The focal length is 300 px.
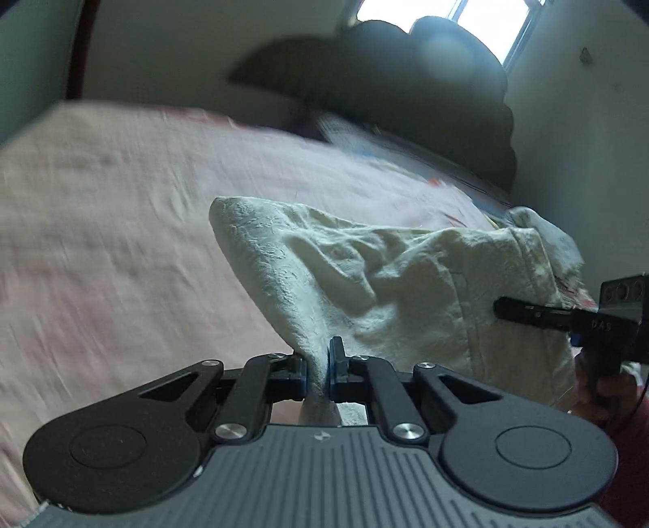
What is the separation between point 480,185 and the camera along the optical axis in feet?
5.222

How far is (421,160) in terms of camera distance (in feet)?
4.347

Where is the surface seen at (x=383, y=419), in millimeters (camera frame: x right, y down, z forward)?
(15, 36, 68)

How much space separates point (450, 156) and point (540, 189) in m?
0.785

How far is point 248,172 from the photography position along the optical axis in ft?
1.520

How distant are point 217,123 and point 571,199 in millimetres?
2110

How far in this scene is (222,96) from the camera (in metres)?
1.126

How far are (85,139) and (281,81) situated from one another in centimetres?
106.7

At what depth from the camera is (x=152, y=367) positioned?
0.633 feet

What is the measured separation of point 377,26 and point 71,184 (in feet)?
4.651

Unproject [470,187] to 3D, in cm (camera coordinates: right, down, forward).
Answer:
(78.8, -46.4, 143.2)

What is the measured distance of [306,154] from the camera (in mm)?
618

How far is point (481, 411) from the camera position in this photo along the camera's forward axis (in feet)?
0.213

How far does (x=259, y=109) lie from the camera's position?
1223 millimetres

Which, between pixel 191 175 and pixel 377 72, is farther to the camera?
pixel 377 72

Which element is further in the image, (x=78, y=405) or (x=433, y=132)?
(x=433, y=132)

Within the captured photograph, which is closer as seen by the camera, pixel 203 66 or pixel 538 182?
pixel 203 66

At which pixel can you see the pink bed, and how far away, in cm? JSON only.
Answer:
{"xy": [122, 244], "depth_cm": 25.3}
